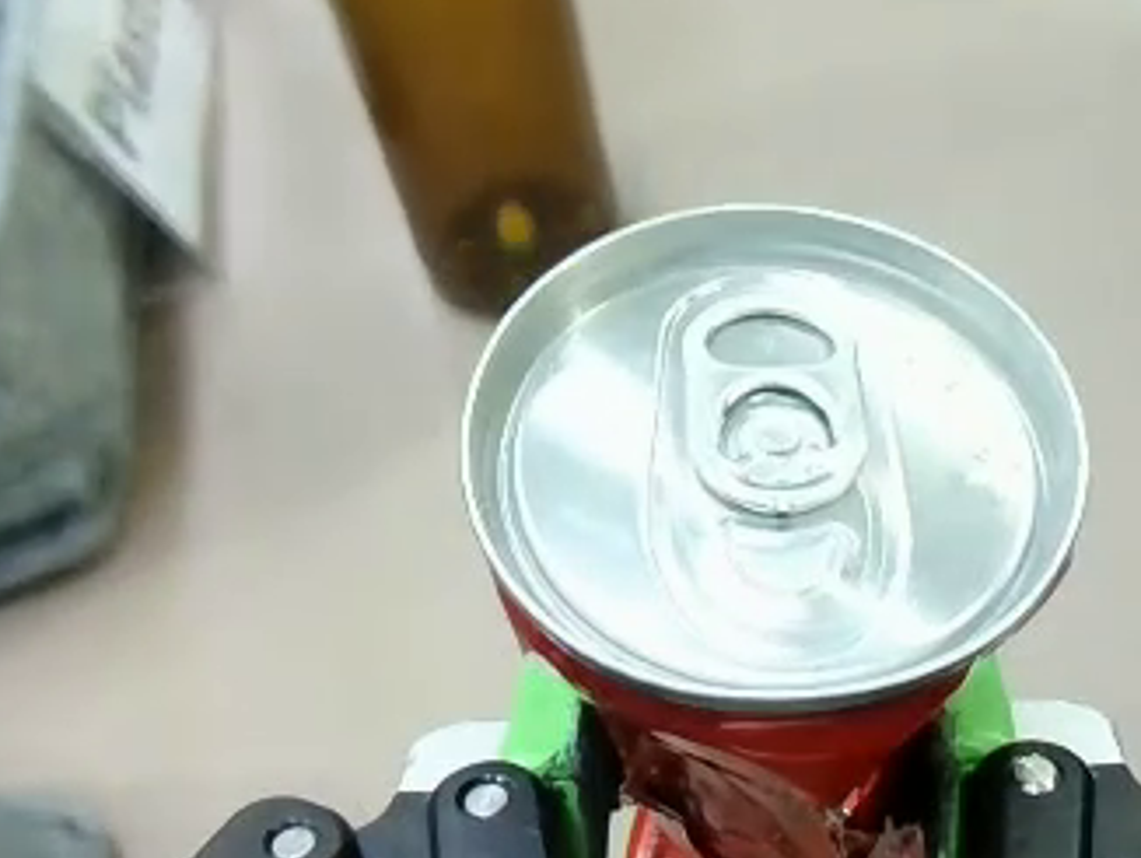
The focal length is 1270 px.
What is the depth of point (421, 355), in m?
0.32
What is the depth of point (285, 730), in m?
0.26
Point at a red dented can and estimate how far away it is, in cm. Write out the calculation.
Position in the image: (778, 450)
Edge pixels: (574, 682), (1083, 492)
Size in the image = sqrt((1083 - 574)^2 + (682 - 492)^2) = 543 px
Actual size: about 4.5 cm
Depth = focal length * actual size / size in the image = 1270 * 4.5 / 543 = 10.5 cm
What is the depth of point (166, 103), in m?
0.34
